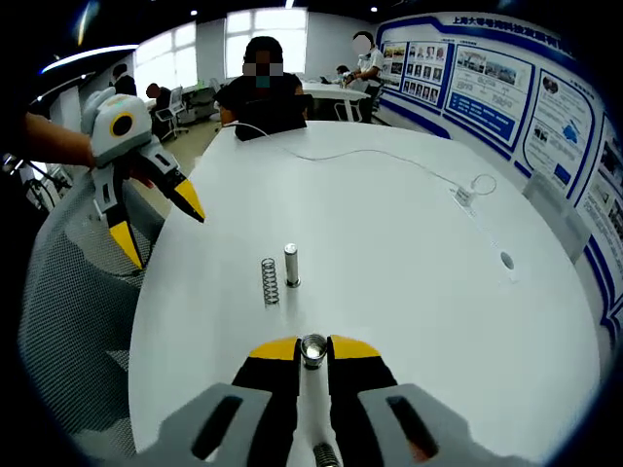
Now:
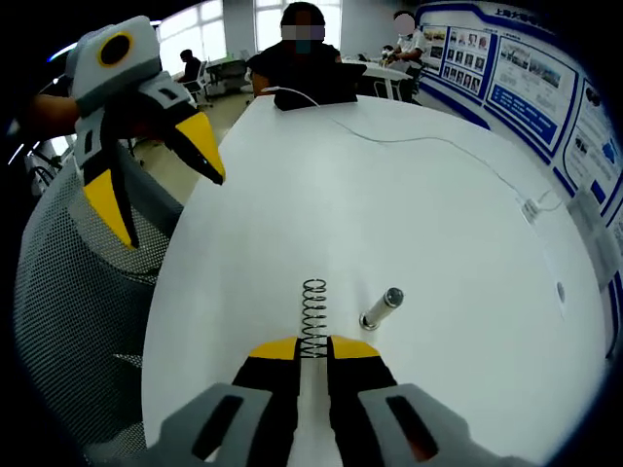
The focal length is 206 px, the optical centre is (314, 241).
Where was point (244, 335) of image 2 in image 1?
[209, 297]
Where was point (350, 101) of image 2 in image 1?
[300, 127]
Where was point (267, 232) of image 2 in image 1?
[225, 232]
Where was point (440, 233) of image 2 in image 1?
[358, 223]
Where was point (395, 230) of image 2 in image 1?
[319, 223]
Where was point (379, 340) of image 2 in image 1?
[302, 296]
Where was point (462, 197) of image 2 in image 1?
[386, 195]
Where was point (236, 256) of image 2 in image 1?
[204, 249]
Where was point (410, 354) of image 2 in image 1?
[329, 306]
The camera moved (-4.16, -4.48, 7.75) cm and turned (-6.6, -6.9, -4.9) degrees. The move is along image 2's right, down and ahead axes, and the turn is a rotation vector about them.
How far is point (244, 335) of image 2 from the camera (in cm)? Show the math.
Same point in image 1: (209, 297)
Lens distortion: too large to triangulate
Depth ≈ 14.4 cm
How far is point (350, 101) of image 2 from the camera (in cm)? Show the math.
Same point in image 1: (300, 127)
Lens distortion: too large to triangulate
Depth ≈ 47.2 cm
